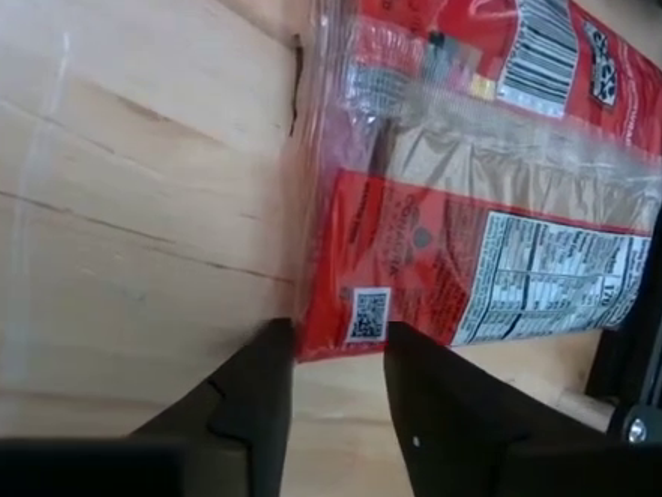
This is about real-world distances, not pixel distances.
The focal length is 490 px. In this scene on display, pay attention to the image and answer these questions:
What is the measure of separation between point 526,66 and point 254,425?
0.116 m

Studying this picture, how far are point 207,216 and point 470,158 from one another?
68mm

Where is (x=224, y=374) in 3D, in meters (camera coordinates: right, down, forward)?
(-0.017, 0.020, 0.076)

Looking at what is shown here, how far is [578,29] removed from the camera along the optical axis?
0.471 ft

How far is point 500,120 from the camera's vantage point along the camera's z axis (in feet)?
0.425

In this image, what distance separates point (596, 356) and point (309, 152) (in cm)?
18.0

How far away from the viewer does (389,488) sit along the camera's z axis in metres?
0.146

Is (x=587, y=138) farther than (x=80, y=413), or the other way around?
(x=587, y=138)

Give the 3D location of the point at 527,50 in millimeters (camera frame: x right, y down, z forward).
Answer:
(51, -51, 131)

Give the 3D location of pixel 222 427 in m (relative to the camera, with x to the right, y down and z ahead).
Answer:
(-0.014, 0.022, 0.060)

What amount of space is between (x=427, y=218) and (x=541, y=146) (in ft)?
0.159

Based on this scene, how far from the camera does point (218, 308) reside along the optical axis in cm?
10.1

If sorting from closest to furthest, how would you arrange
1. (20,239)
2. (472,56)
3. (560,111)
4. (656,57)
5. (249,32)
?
(20,239) → (249,32) → (472,56) → (560,111) → (656,57)

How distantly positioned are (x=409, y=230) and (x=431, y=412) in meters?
0.049

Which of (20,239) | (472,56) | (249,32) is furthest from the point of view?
(472,56)

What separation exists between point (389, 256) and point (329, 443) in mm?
53

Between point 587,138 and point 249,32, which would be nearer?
point 249,32

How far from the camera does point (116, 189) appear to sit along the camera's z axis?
84 mm

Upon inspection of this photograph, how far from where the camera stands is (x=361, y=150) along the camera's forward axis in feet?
0.344

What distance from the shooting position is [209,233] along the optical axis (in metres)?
0.097

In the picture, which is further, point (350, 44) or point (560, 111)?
point (560, 111)

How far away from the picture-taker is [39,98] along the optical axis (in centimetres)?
7.5

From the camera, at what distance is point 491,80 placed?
124 millimetres
